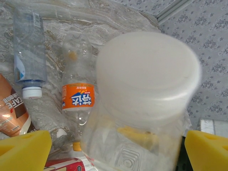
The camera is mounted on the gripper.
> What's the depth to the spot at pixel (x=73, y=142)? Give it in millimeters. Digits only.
279
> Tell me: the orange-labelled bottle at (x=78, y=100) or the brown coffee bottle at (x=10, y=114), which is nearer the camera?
brown coffee bottle
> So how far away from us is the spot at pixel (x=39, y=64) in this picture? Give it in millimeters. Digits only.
274
